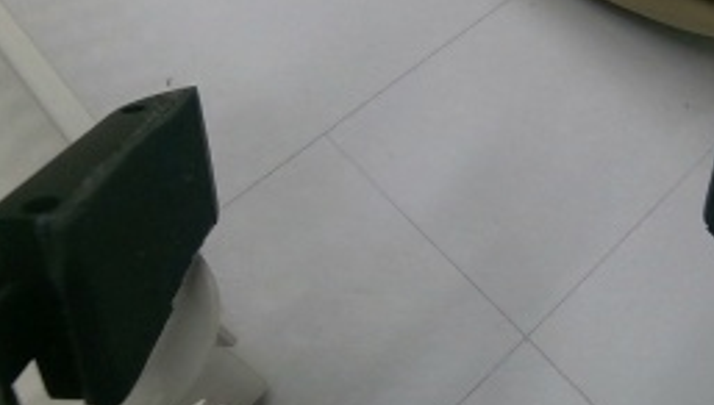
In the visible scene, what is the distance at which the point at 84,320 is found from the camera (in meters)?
0.073

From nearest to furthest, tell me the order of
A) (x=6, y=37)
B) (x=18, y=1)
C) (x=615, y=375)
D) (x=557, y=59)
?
(x=6, y=37)
(x=615, y=375)
(x=557, y=59)
(x=18, y=1)

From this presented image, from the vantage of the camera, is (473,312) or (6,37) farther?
(473,312)

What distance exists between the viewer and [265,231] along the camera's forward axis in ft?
0.623

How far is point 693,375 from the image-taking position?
0.158 metres

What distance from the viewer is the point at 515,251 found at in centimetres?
17.9

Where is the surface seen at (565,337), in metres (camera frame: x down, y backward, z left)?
(0.038, -0.167, -0.059)

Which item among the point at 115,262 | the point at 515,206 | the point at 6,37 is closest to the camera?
the point at 115,262

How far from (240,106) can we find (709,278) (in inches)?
6.31

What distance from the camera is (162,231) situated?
0.089 m

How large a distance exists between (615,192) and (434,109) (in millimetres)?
66

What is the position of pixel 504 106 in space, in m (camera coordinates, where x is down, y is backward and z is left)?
(-0.033, -0.202, -0.051)

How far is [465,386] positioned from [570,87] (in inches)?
4.29

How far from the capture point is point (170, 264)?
0.091 meters

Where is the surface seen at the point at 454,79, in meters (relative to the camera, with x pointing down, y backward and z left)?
(-0.044, -0.209, -0.035)

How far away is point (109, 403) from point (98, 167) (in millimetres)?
29

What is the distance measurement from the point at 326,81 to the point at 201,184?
0.120m

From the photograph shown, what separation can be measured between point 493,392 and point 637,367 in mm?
41

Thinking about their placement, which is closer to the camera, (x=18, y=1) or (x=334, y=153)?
(x=334, y=153)

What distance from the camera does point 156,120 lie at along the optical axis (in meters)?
0.089

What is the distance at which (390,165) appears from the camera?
19.6 centimetres

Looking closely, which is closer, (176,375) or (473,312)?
(176,375)

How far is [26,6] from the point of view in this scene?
0.241 m
